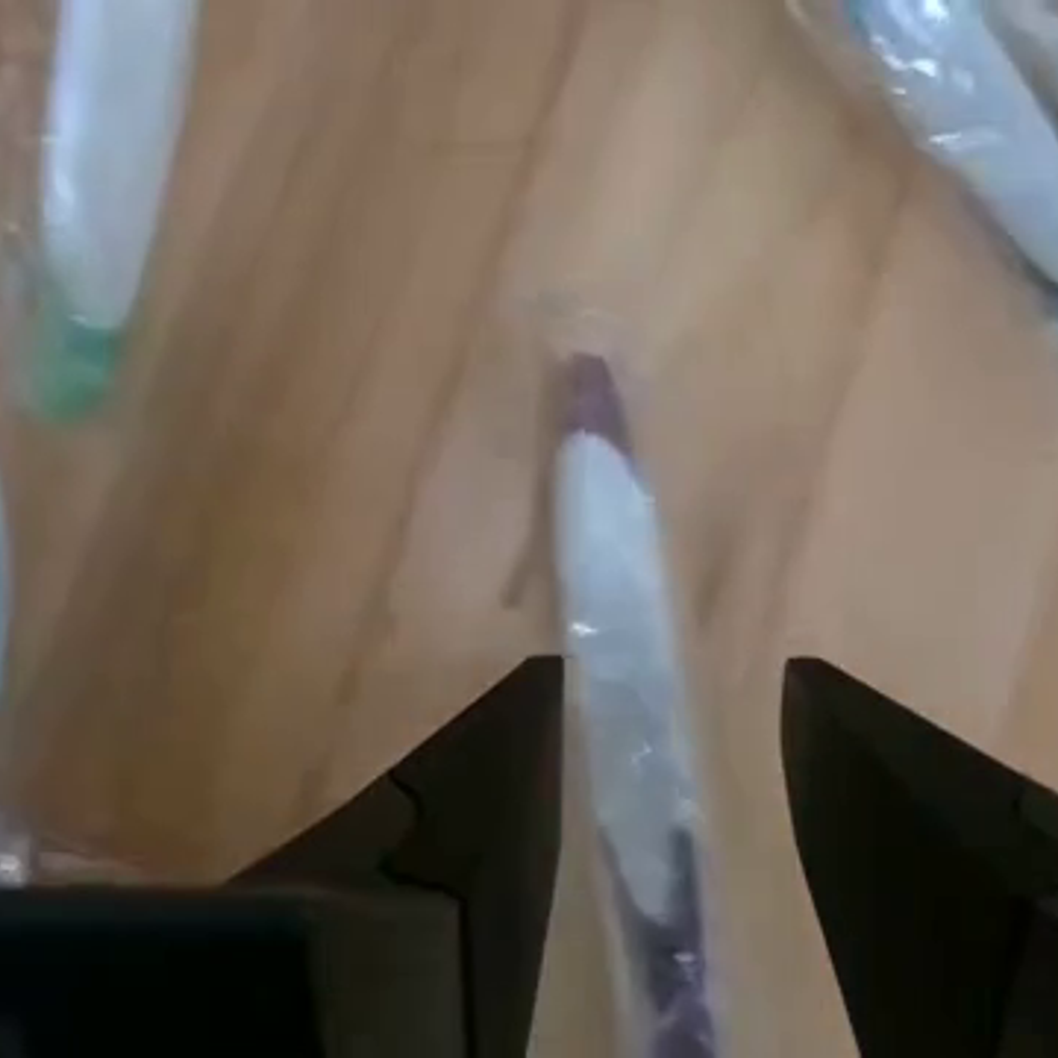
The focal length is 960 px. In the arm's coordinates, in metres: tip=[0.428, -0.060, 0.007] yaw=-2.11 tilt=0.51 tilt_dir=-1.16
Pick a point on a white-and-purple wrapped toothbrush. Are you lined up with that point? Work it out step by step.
White-and-purple wrapped toothbrush: at (612, 592)
Going straight down, the gripper lands at: (633, 683)
Offset right in the picture ≈ -0.002 m
Offset up in the picture ≈ 0.011 m
Picture right, in the arm's axes = (cos(yaw), sin(yaw)) = (cos(-2.11), sin(-2.11)) = (-0.513, -0.858)
Picture up, in the arm's axes = (-sin(yaw), cos(yaw)) = (0.858, -0.513)
Move = offset right · picture right + offset up · picture up = -0.002 · (-0.513, -0.858) + 0.011 · (0.858, -0.513) = (0.010, -0.004) m
Goal = tip + move = (0.428, -0.060) + (0.010, -0.004) = (0.438, -0.064) m
Distance to move = √(0.010² + (-0.004)²) = 0.011 m
Lined up (within 0.02 m)? 0.011 < 0.02, so yes
